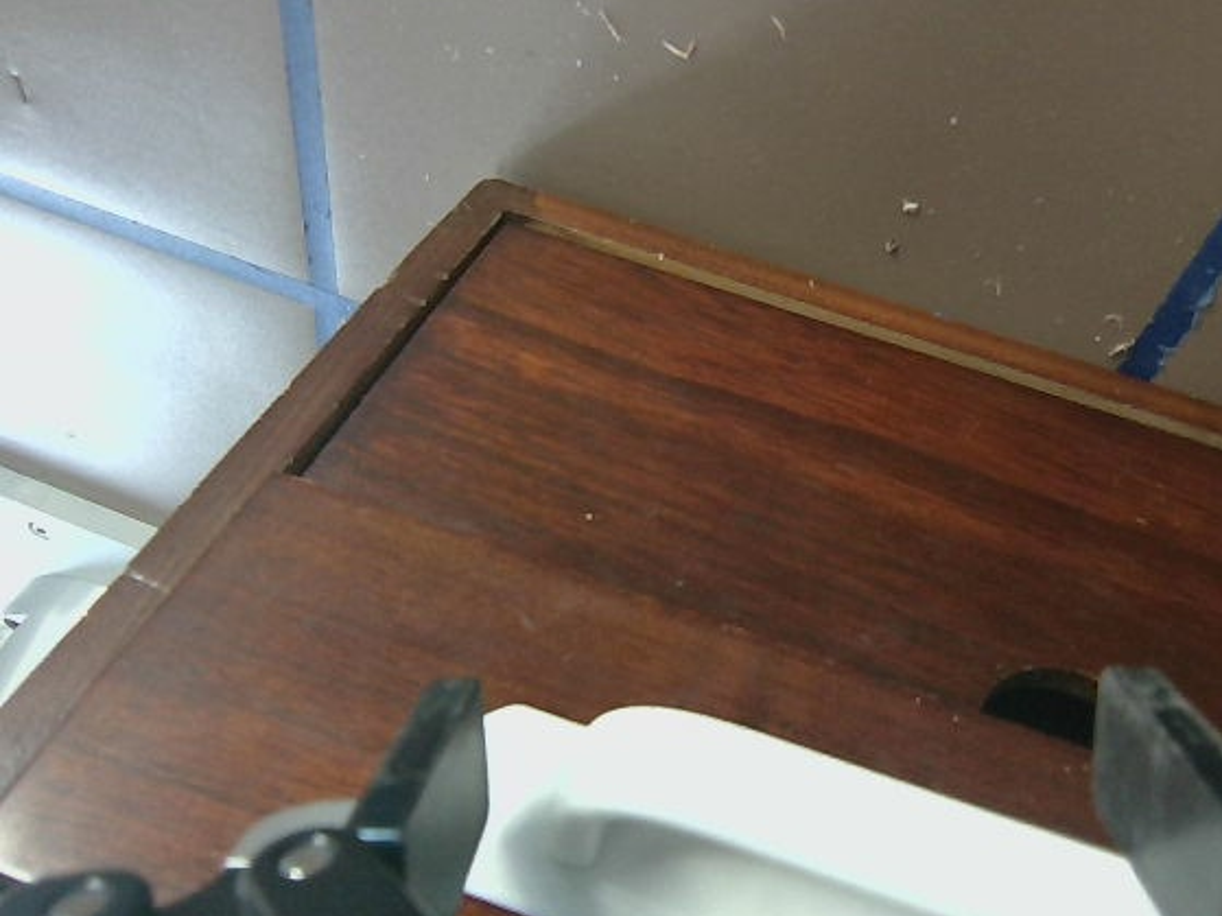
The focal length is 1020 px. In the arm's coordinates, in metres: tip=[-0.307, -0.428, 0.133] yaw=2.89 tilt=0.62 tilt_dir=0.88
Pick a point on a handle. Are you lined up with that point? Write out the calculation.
Handle: pixel (809, 807)
Spot straight below the gripper: (929, 222)
Gap right in the picture ~ 0.007 m, ignoring height (the point only appears left of the landing spot because of the viewpoint)
Gap up in the picture ~ -0.022 m
Picture right, in the arm's axes = (cos(yaw), sin(yaw)) = (cos(2.89), sin(2.89)) = (-0.969, 0.249)
Picture up, in the arm's axes = (-sin(yaw), cos(yaw)) = (-0.249, -0.969)
Move = gap right * picture right + gap up * picture up = 0.007 * (-0.969, 0.249) + (-0.022) * (-0.249, -0.969) = (-0.001, 0.023) m
Goal = tip + move = (-0.307, -0.428) + (-0.001, 0.023) = (-0.308, -0.405) m
Length of the move = sqrt((-0.001)**2 + 0.023**2) = 0.023 m
Lined up (within 0.02 m)? 0.023 >= 0.02, so no
